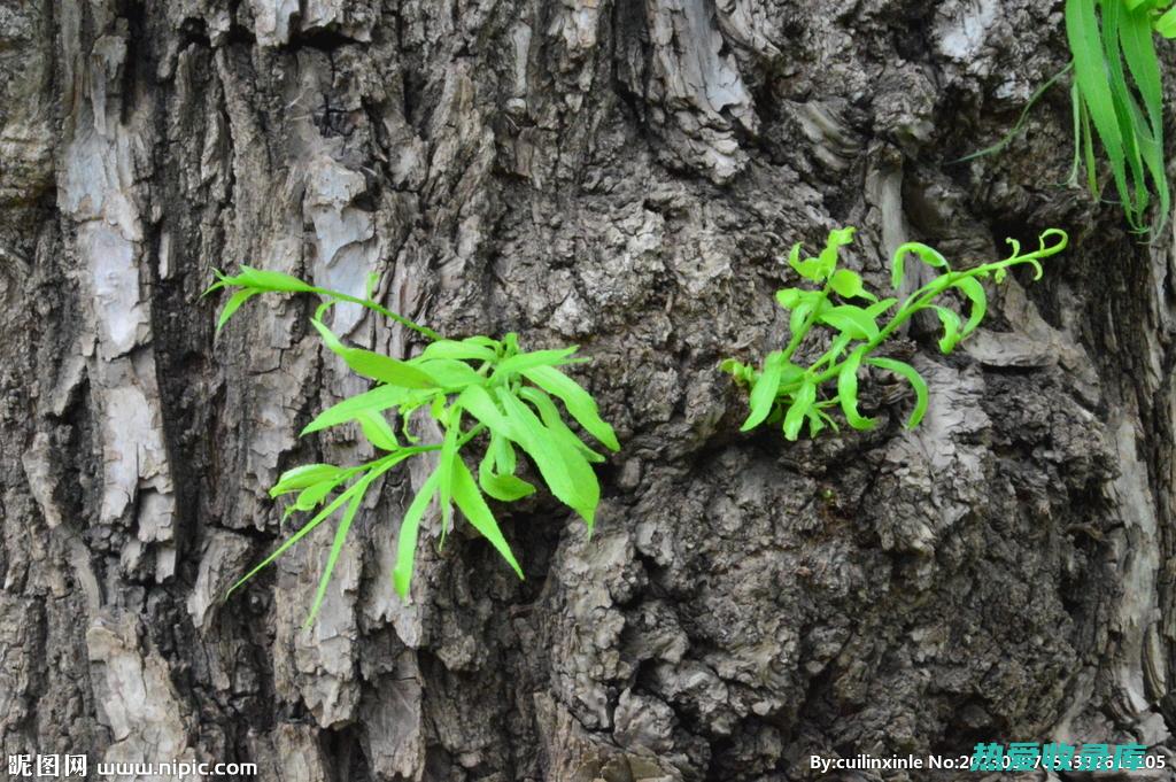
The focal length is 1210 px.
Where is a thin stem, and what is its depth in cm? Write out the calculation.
Position in the image: (929, 296)
Endpoints: (781, 388), (1064, 233)
Size in pixels = √((1064 - 781)² + (388 - 233)²) = 323 px
Physical size ≈ 13.3 cm
Depth = focal length × physical size / size in pixels = 1210 × 13.3 / 323 = 49.8 cm
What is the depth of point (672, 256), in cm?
54.2
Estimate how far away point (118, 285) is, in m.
0.538
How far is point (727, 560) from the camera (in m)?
0.545
